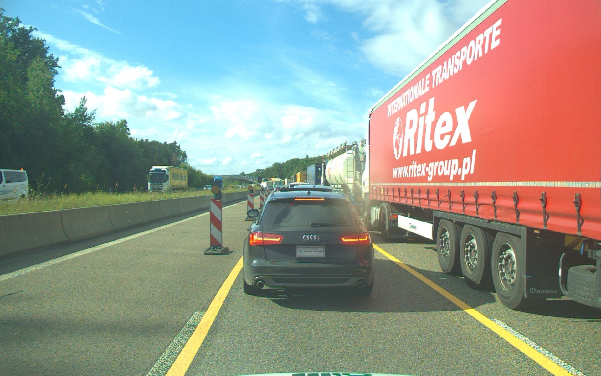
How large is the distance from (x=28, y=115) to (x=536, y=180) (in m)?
56.7

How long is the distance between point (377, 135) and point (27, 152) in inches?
1877

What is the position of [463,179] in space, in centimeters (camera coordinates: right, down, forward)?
(252, -9, 808)

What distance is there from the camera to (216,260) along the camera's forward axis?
10.7 meters

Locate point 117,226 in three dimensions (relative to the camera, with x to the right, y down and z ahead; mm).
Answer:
(-6363, 1332, 17097)

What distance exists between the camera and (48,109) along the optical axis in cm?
5427

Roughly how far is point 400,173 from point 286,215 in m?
6.61

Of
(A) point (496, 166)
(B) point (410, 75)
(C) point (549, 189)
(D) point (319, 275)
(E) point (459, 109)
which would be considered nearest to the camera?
(C) point (549, 189)

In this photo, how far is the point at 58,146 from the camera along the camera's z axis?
57.7 meters

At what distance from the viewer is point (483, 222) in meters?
7.26

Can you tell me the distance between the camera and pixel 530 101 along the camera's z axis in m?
5.93

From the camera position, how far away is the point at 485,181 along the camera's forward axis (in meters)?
7.25

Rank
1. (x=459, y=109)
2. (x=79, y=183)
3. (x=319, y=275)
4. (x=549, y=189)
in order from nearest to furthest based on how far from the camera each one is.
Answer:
(x=549, y=189) < (x=319, y=275) < (x=459, y=109) < (x=79, y=183)

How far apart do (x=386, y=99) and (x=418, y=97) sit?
3.51m

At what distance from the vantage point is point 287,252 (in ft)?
21.2

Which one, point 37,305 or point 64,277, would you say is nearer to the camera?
point 37,305

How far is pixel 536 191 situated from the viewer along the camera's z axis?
571cm

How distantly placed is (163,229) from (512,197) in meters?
13.8

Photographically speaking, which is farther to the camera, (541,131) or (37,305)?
(37,305)

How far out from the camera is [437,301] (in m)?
6.91

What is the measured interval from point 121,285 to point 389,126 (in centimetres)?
866

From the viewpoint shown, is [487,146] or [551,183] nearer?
[551,183]

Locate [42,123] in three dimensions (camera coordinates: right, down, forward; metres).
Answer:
(-27.50, -6.10, 52.92)
